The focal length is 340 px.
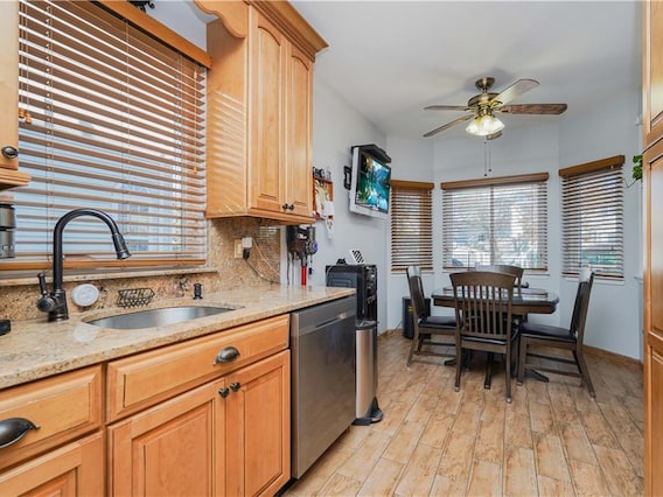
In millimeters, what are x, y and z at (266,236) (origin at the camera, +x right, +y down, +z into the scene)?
(-466, -89, 2433)

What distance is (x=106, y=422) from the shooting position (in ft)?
2.95

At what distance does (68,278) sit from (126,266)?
25 centimetres

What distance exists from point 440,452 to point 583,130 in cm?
390

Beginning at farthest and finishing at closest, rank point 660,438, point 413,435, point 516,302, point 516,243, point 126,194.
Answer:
point 516,243 → point 516,302 → point 413,435 → point 126,194 → point 660,438

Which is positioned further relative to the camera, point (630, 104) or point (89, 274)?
point (630, 104)

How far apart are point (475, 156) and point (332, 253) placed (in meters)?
2.76

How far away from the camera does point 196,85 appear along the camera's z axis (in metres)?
1.98

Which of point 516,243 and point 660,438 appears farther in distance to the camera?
point 516,243

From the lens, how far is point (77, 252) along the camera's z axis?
1.43 m

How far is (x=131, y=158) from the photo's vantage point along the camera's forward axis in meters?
1.67

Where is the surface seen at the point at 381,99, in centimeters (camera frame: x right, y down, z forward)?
(53, -158, 357)

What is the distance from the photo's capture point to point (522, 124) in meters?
4.22

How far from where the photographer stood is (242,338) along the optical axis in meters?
1.31

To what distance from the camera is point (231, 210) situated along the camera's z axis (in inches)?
74.2

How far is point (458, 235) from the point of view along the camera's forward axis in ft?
15.8

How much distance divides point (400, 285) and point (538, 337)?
208cm

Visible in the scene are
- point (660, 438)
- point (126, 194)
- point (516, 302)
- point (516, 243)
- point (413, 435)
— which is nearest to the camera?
point (660, 438)

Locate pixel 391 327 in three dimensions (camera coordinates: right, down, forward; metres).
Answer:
(0.82, 1.07, 4.58)

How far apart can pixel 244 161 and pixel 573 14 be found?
241cm

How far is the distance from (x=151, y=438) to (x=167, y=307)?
2.30 ft

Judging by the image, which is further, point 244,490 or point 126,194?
point 126,194

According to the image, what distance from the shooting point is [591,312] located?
377cm
